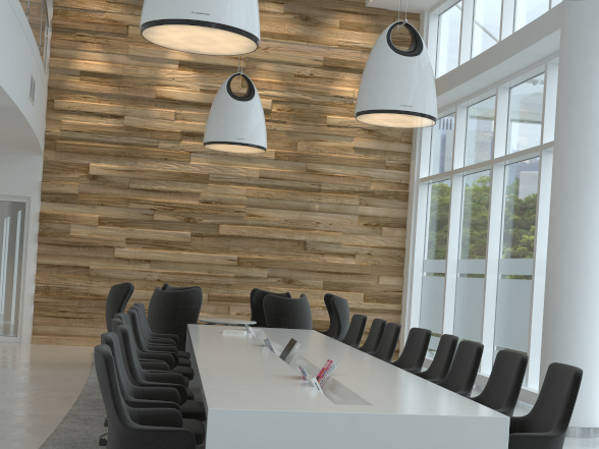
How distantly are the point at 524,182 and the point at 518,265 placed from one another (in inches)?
43.5

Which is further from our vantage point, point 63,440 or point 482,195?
point 482,195

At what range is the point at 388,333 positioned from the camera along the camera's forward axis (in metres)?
8.95

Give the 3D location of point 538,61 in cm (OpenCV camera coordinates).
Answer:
(303, -207, 1134)

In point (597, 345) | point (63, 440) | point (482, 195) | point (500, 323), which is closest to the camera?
point (63, 440)

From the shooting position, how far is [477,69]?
12.4m

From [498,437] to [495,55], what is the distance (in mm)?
8225

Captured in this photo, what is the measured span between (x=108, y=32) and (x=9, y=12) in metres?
5.84

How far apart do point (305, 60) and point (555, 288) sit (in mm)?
8357

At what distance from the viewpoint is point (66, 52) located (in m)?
15.5

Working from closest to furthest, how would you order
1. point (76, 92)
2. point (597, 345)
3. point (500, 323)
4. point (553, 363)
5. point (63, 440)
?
1. point (553, 363)
2. point (63, 440)
3. point (597, 345)
4. point (500, 323)
5. point (76, 92)

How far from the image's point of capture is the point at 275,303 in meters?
11.3

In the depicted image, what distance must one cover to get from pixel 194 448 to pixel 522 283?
26.5 feet

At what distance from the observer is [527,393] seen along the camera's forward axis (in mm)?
10307

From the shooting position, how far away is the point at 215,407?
14.0ft

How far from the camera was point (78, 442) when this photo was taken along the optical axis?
6992mm

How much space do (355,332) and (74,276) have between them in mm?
6426

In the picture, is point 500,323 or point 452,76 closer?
point 500,323

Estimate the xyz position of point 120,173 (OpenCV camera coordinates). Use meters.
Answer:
(-2.94, -0.83, 15.41)

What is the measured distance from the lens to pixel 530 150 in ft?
37.3

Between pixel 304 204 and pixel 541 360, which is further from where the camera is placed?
pixel 304 204

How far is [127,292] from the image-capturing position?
39.9 ft

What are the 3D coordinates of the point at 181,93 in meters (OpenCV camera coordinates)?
(-1.95, -2.19, 15.57)
